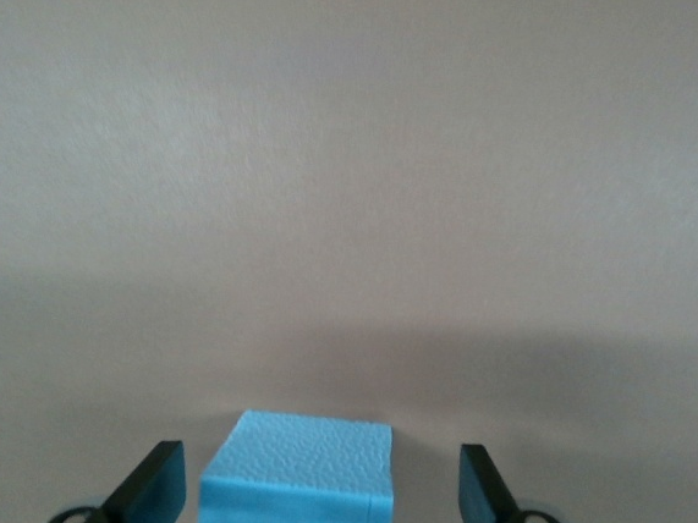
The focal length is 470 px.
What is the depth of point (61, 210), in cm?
18.9
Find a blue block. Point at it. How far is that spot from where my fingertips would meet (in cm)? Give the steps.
Where the fingertips would meet: at (326, 455), depth ≈ 16.4 cm
Blue block: at (296, 489), depth ≈ 13.8 cm
Forward = object depth - fingertip depth = 13.8 - 16.4 = -2.6 cm
Right of the fingertips ≈ -0.7 cm
Down from the fingertips ≈ 0.1 cm
Straight-line distance = sqrt(forward^2 + right^2 + down^2) = sqrt((-2.6)^2 + (-0.7)^2 + 0.1^2) = 2.7 cm
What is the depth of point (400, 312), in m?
0.189
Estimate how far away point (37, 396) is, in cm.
19.4
